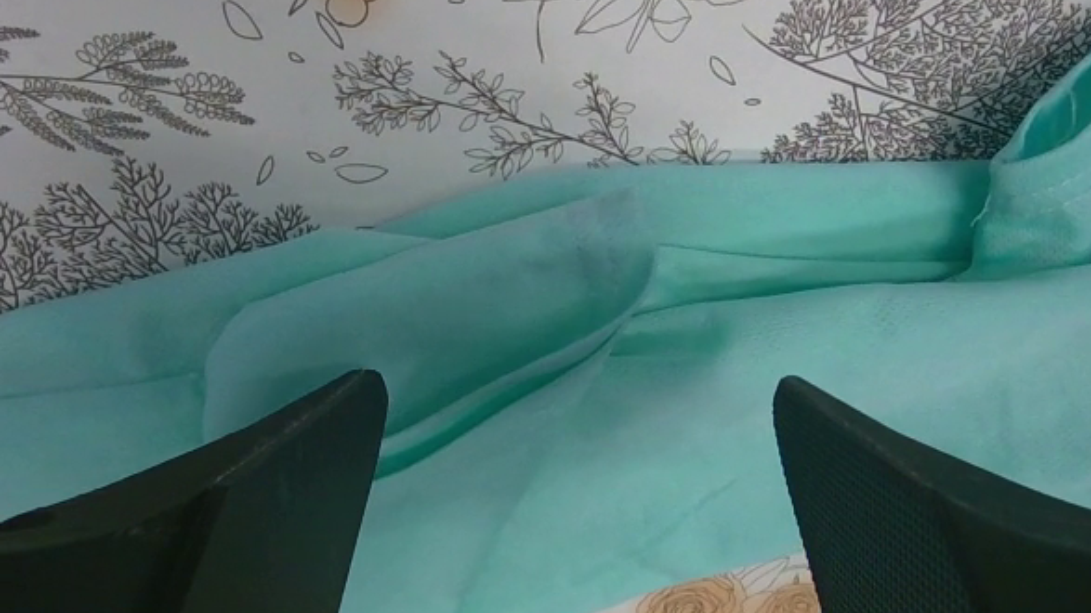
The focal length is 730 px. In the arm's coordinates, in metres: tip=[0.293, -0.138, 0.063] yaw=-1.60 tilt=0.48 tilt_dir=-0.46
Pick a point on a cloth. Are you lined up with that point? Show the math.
Cloth: pixel (580, 337)
Going straight down, the gripper lands at: (552, 332)
Error right in the image ~ 0.007 m
Error up in the image ~ -0.002 m
Image right, in the arm's axes = (cos(yaw), sin(yaw)) = (cos(-1.60), sin(-1.60)) = (-0.029, -1.000)
Image up, in the arm's axes = (-sin(yaw), cos(yaw)) = (1.000, -0.029)
Move = error right * image right + error up * image up = 0.007 * (-0.029, -1.000) + (-0.002) * (1.000, -0.029) = (-0.002, -0.007) m
Target = tip + move = (0.293, -0.138) + (-0.002, -0.007) = (0.291, -0.145) m
Distance to move = sqrt((-0.002)**2 + (-0.007)**2) = 0.007 m
Lined up (within 0.02 m)? 0.007 < 0.02, so yes
